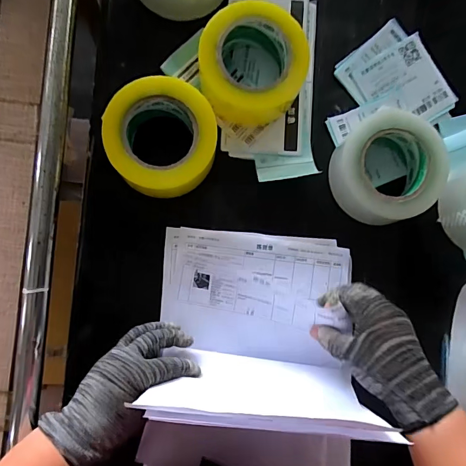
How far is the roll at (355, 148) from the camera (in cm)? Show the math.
Edge pixels: (328, 168), (449, 168)
Real size ≈ 14.4 cm
Apparent size = 449 − 328 = 121 px
Focal length ≈ 380 px
Depth = focal length × real size ÷ apparent size = 380 × 14.4 ÷ 121 = 45.2 cm
